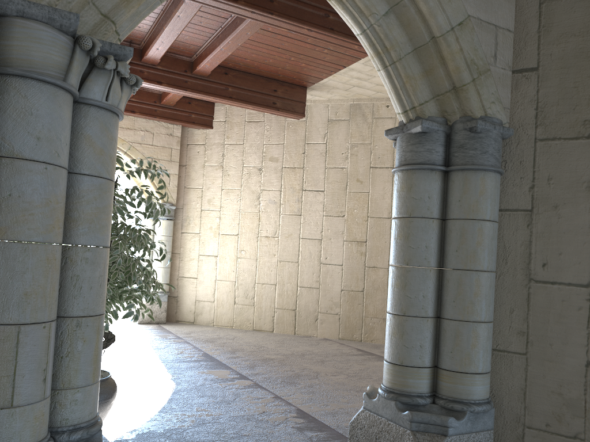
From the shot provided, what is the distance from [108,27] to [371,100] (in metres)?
5.71

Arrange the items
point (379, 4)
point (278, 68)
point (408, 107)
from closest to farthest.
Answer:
point (379, 4)
point (408, 107)
point (278, 68)

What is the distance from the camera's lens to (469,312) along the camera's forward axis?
90.9 inches

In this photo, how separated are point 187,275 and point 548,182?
6020 millimetres

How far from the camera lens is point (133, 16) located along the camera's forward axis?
5.89 feet

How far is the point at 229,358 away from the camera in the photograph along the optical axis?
5220 mm

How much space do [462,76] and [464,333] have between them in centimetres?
116

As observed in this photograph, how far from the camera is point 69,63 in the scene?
1551 mm

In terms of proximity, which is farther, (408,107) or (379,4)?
(408,107)

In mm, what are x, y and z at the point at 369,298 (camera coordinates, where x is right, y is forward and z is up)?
(1002, 6905, -734)

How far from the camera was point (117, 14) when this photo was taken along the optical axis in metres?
1.73

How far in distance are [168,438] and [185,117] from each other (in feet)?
18.1

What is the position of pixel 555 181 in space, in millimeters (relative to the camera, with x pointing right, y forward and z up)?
(1211, 2377, 295)

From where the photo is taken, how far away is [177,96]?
6.87m

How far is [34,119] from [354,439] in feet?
6.81

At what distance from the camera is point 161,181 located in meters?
3.17

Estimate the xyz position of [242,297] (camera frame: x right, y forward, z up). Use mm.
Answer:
(-757, 7406, -771)

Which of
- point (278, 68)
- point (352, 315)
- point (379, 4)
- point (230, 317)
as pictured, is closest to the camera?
point (379, 4)

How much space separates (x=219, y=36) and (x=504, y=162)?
3.65 m

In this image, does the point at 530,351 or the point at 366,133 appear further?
the point at 366,133

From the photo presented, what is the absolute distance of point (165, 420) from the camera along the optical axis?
125 inches

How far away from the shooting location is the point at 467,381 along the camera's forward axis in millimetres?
2297
